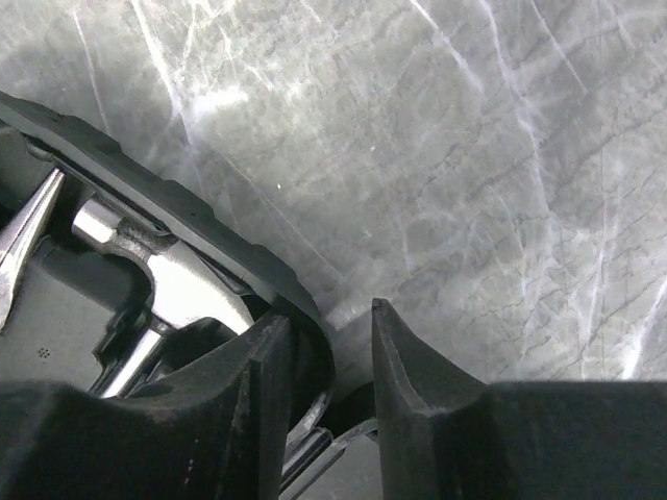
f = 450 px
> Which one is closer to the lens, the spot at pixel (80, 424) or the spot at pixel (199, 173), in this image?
the spot at pixel (80, 424)
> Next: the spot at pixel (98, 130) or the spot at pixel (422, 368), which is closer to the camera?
the spot at pixel (422, 368)
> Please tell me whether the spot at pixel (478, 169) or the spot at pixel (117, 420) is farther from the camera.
the spot at pixel (478, 169)
